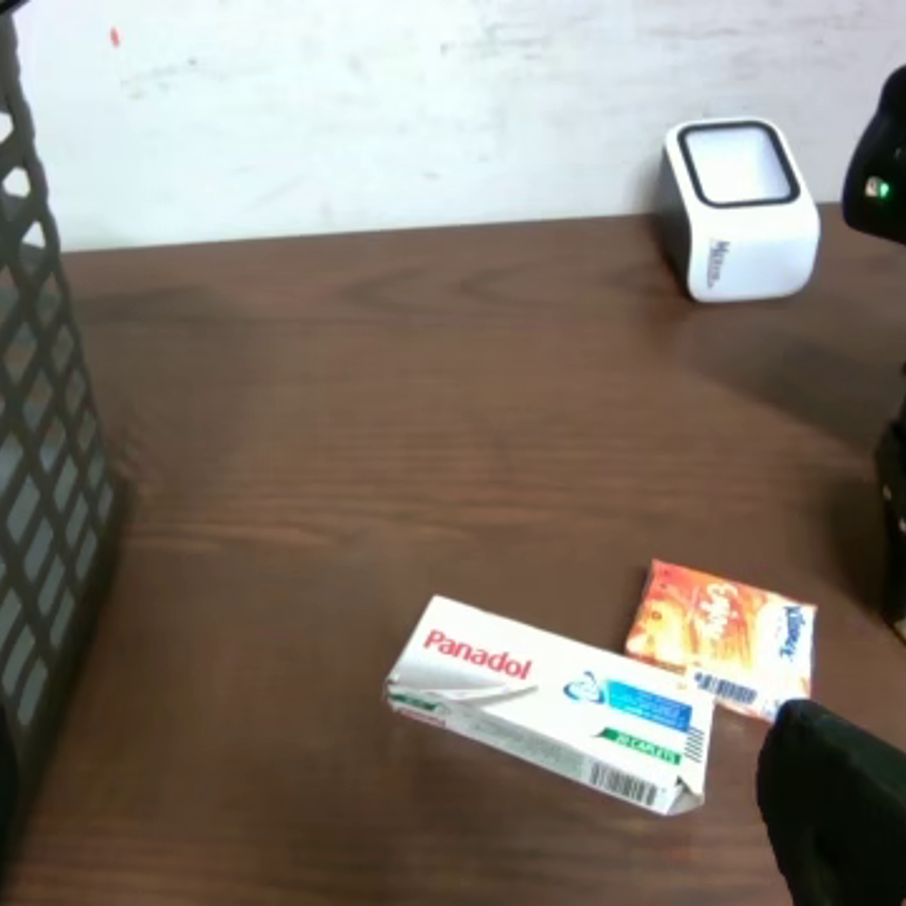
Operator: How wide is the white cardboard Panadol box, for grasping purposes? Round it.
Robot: Approximately 5 cm
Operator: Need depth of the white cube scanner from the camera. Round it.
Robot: Approximately 54 cm
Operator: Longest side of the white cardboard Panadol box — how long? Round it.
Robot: Approximately 13 cm
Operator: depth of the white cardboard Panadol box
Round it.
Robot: Approximately 33 cm
